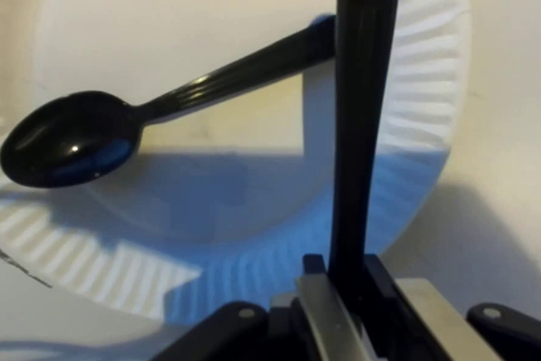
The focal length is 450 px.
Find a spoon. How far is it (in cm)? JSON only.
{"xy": [72, 142], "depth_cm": 17.7}
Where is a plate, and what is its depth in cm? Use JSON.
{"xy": [181, 236], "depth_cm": 21.7}
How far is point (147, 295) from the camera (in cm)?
21.3
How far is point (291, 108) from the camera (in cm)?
19.7
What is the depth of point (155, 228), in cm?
21.4
